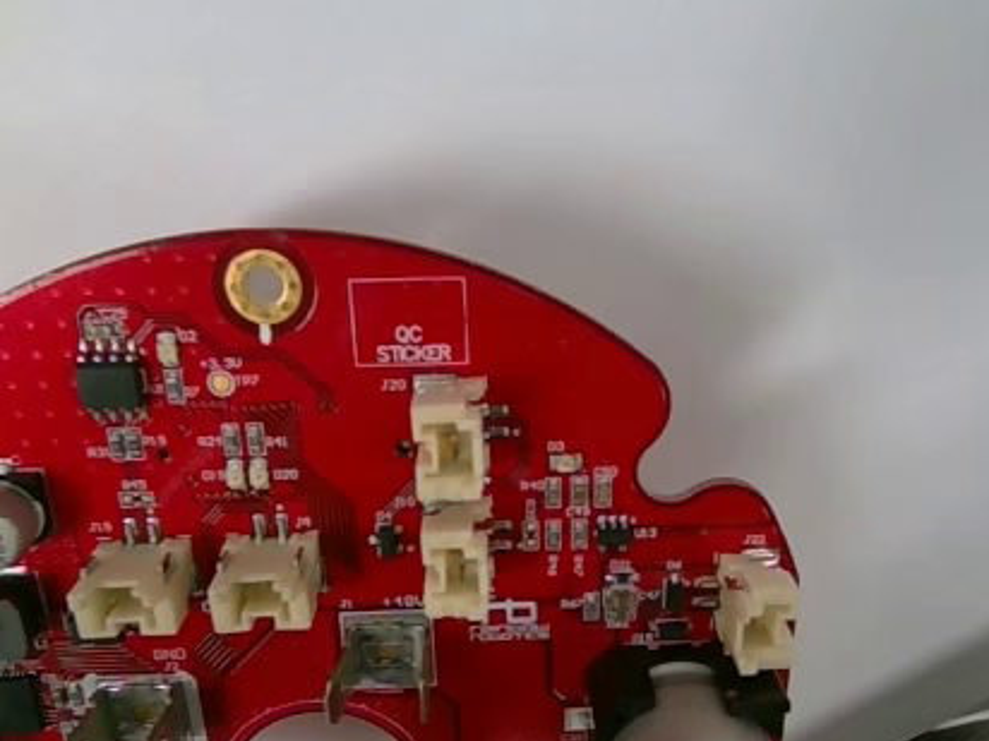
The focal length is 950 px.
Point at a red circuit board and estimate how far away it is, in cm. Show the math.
Pixel: (570, 418)
Edge pixels: (42, 634), (711, 634)
Size in pixels = 711 - 42 = 669 px
Real size ≈ 6.8 cm
Distance from the camera = focal length · real size / size in pixels = 950 · 6.8 / 669 = 9.7 cm
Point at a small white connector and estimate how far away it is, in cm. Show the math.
Pixel: (754, 617)
Edge pixels: (754, 673), (759, 558)
Size in pixels = √((759 - 754)² + (673 - 558)²) = 115 px
Real size ≈ 1.2 cm
Distance from the camera = focal length · real size / size in pixels = 950 · 1.2 / 115 = 9.9 cm
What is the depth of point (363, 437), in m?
0.09
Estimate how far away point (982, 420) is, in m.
0.11
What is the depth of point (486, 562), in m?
0.09
